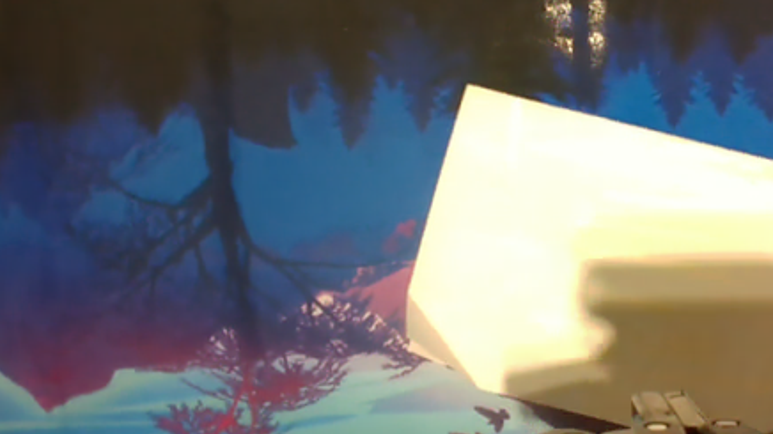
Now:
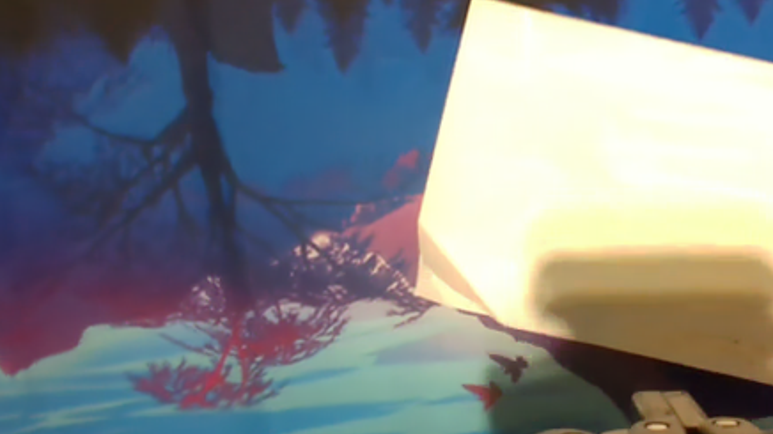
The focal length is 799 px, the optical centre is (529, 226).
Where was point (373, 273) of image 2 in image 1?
[371, 330]
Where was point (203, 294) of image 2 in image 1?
[218, 344]
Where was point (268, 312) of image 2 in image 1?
[276, 362]
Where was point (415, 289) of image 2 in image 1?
[409, 345]
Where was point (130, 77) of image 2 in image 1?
[159, 148]
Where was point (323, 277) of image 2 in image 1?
[326, 332]
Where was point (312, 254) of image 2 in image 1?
[317, 311]
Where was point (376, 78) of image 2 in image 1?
[379, 155]
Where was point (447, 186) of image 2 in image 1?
[437, 262]
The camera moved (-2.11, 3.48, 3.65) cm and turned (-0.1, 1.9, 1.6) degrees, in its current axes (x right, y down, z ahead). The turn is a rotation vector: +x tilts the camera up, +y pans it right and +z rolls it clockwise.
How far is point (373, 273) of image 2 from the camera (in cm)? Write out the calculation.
Match in image 1: (371, 330)
Lens distortion: small
Corrected for the turn = (371, 330) rotated by (0.1, -1.9, -1.6) degrees = (346, 334)
Parallax in y = 334 − 273 = 61 px
Pixels from centre = 334 − 226 = 108 px
Depth = (focal length × move down − pixels from centre × move ahead) ÷ parallax = (799 × 3.48 − 108 × 3.65) ÷ 61 = (2780.52 − 394.2) ÷ 61 = 2386.32 ÷ 61 = 39.1 cm
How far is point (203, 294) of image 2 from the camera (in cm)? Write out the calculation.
Match in image 1: (218, 344)
Lens distortion: small
Corrected for the turn = (218, 344) rotated by (0.1, -1.9, -1.6) degrees = (191, 353)
Parallax in y = 353 − 294 = 59 px
Pixels from centre = 353 − 226 = 127 px
Depth = (focal length × move down − pixels from centre × move ahead) ÷ parallax = (799 × 3.48 − 127 × 3.65) ÷ 59 = (2780.52 − 463.55) ÷ 59 = 2316.97 ÷ 59 = 39.3 cm
